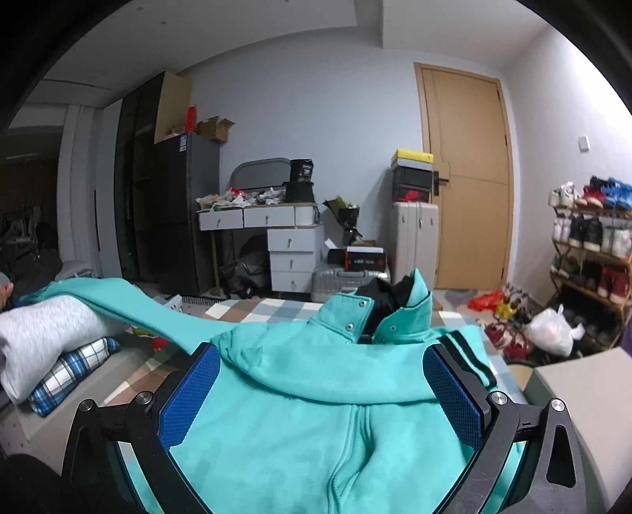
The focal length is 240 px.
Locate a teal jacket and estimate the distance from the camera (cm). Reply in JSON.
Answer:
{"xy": [316, 415], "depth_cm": 26.0}

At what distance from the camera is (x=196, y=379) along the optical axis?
0.270 ft

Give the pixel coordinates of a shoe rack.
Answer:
(589,245)

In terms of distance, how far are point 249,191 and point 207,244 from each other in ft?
1.86

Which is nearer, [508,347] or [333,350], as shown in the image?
[333,350]

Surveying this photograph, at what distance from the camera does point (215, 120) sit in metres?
1.72

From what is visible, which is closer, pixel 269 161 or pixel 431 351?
pixel 431 351

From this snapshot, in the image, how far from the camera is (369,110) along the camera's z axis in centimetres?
165.7

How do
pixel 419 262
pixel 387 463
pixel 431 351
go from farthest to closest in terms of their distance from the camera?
pixel 419 262, pixel 387 463, pixel 431 351

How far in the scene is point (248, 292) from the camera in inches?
70.45

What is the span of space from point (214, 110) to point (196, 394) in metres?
2.62

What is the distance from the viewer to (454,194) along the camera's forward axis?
171.7 cm

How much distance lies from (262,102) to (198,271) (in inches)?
63.07

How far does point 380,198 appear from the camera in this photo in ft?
6.05

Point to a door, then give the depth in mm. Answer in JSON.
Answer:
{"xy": [466, 178], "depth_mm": 1658}

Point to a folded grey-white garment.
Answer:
(44, 328)

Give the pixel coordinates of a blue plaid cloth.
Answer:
[75, 372]

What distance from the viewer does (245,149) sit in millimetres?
1912

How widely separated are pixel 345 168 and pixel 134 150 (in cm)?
209.5

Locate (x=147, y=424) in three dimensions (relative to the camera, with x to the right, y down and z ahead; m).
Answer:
(-0.053, 0.047, 0.050)

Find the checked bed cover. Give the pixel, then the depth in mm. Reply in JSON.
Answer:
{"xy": [261, 308], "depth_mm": 601}

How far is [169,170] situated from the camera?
1.58 m

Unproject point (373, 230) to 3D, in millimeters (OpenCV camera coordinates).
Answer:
(431, -356, 1920)
